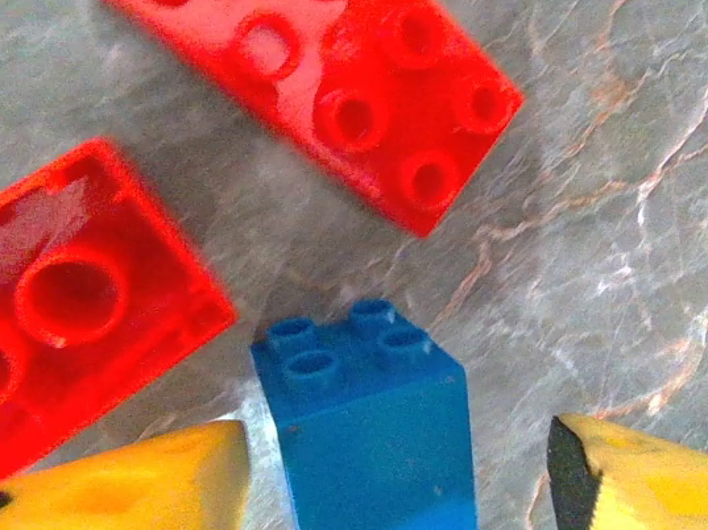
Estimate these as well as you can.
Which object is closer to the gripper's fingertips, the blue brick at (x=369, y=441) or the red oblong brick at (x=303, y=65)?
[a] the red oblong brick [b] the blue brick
[b] the blue brick
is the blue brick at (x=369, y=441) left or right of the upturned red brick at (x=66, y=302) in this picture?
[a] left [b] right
[b] right
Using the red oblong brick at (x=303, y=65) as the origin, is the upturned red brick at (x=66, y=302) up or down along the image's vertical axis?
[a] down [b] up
[a] down
